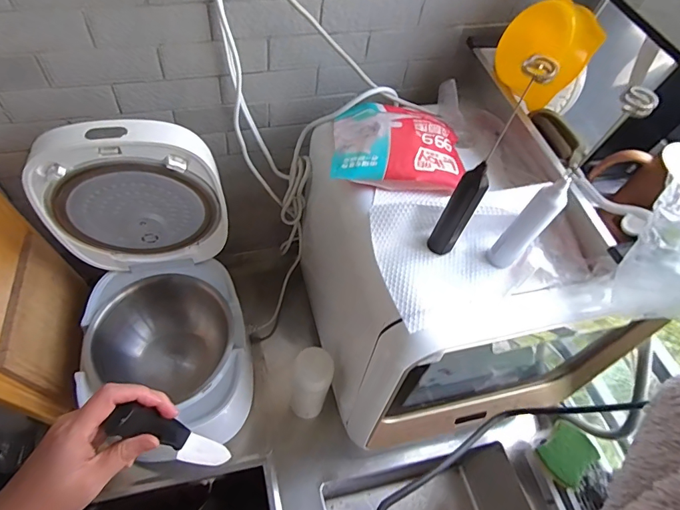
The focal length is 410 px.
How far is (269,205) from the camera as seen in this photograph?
825 millimetres

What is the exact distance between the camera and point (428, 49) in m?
0.661

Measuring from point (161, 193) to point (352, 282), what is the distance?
1.429 feet

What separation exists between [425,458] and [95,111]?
0.801 metres

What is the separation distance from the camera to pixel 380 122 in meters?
0.579

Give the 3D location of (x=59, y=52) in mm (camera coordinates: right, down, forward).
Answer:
(-361, -260, 504)

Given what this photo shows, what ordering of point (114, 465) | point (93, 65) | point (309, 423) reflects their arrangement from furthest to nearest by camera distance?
point (309, 423) → point (93, 65) → point (114, 465)

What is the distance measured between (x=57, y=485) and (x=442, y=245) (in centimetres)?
42.2

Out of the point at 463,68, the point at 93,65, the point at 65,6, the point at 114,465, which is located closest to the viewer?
the point at 114,465

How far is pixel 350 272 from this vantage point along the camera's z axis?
871 mm

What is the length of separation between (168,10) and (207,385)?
0.524 meters

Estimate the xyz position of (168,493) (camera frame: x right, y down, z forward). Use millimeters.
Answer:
(-485, 673, 1133)

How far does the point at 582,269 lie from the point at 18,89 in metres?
0.756

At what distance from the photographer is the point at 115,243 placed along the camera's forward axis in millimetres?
639

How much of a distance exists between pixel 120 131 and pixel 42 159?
100mm

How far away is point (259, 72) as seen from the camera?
60.8 centimetres

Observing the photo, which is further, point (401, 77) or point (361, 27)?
point (401, 77)

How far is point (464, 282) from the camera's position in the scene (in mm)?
485

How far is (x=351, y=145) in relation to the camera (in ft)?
1.862

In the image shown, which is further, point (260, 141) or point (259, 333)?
point (259, 333)

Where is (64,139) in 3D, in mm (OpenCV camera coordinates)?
(-326, -137, 465)

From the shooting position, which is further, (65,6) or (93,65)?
(93,65)

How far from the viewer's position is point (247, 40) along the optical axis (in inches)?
21.93
